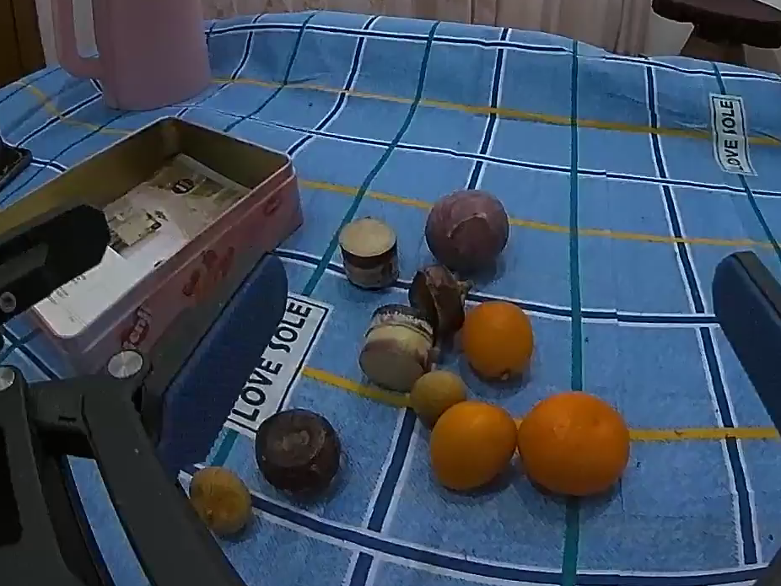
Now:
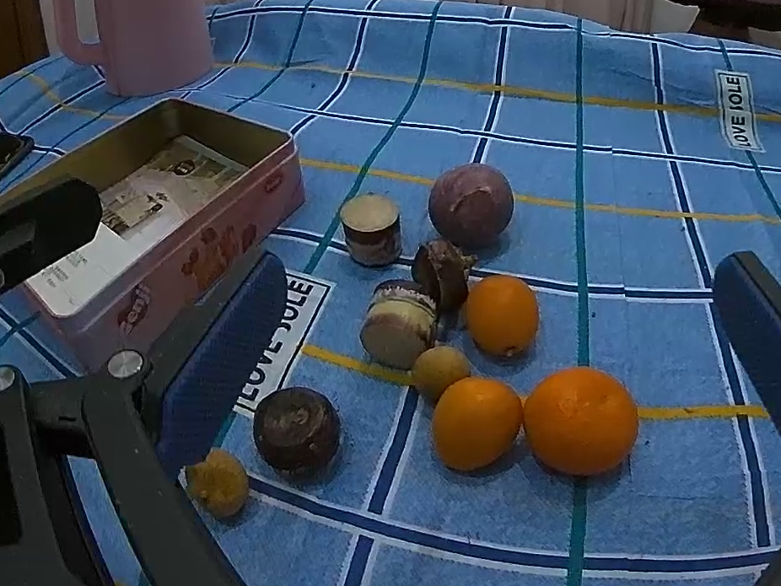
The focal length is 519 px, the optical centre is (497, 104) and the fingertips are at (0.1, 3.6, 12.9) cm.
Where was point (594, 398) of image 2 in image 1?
[586, 422]
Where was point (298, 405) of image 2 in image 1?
[299, 427]
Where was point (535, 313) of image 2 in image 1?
[529, 337]
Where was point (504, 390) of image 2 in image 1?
[500, 413]
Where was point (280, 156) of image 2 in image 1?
[279, 179]
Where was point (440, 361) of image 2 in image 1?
[438, 384]
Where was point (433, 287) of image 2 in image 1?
[431, 312]
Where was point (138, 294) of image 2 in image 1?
[140, 315]
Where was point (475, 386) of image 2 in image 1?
[471, 409]
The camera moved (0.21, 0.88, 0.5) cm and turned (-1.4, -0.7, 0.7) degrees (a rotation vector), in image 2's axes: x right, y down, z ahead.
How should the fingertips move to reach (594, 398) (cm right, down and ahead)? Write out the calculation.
Match in image 1: (586, 422)
Lens distortion: too large to triangulate
Depth ≈ 17.5 cm
Right of the camera ≈ 3.7 cm
Down from the camera ≈ 11.4 cm
From the fingertips = (right, down, depth) - fingertips = (3.7, 11.4, 17.5) - (0.1, 3.6, 12.9) = (3.6, 7.8, 4.6) cm
Between the fingers? no
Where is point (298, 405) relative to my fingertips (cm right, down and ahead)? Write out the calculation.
Match in image 1: (299, 427)
Lens distortion: too large to triangulate
Depth ≈ 17.3 cm
Right of the camera ≈ -8.1 cm
Down from the camera ≈ 12.2 cm
From the fingertips = (right, down, depth) - fingertips = (-8.1, 12.2, 17.3) - (0.1, 3.6, 12.9) = (-8.2, 8.6, 4.4) cm
Between the fingers? no
